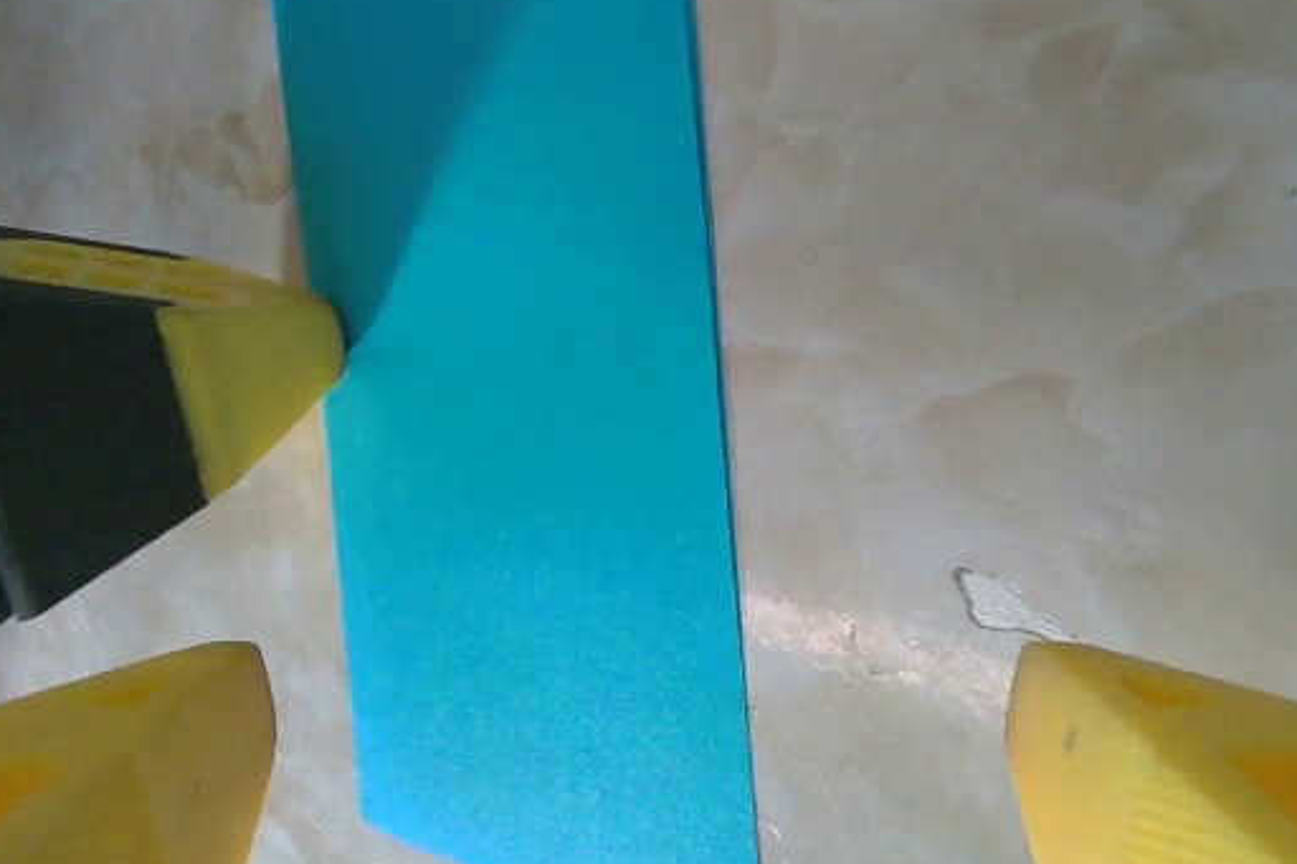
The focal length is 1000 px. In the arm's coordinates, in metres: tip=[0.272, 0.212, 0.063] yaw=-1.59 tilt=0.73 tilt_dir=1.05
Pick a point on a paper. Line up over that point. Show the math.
Paper: pixel (538, 462)
Spot straight below the gripper: (884, 539)
Offset right in the picture ≈ -0.063 m
Offset up in the picture ≈ 0.001 m
Picture right, in the arm's axes = (cos(yaw), sin(yaw)) = (cos(-1.59), sin(-1.59)) = (-0.019, -1.000)
Picture up, in the arm's axes = (-sin(yaw), cos(yaw)) = (1.000, -0.019)
Move = offset right × picture right + offset up × picture up = -0.063 × (-0.019, -1.000) + 0.001 × (1.000, -0.019) = (0.002, 0.063) m
Goal = tip + move = (0.272, 0.212) + (0.002, 0.063) = (0.274, 0.275) m
Distance to move = √(0.002² + 0.063²) = 0.063 m
Lined up before moving (within 0.02 m)? 0.063 ≥ 0.02, so no
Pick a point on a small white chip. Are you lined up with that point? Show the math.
Small white chip: pixel (996, 596)
Spot straight below the gripper: (884, 539)
Offset right in the picture ≈ 0.015 m
Offset up in the picture ≈ -0.005 m
Picture right, in the arm's axes = (cos(yaw), sin(yaw)) = (cos(-1.59), sin(-1.59)) = (-0.019, -1.000)
Picture up, in the arm's axes = (-sin(yaw), cos(yaw)) = (1.000, -0.019)
Move = offset right × picture right + offset up × picture up = 0.015 × (-0.019, -1.000) + (-0.005) × (1.000, -0.019) = (-0.005, -0.015) m
Goal = tip + move = (0.272, 0.212) + (-0.005, -0.015) = (0.267, 0.197) m
Distance to move = √((-0.005)² + (-0.015)²) = 0.016 m
Lined up (within 0.02 m)? 0.016 < 0.02, so yes
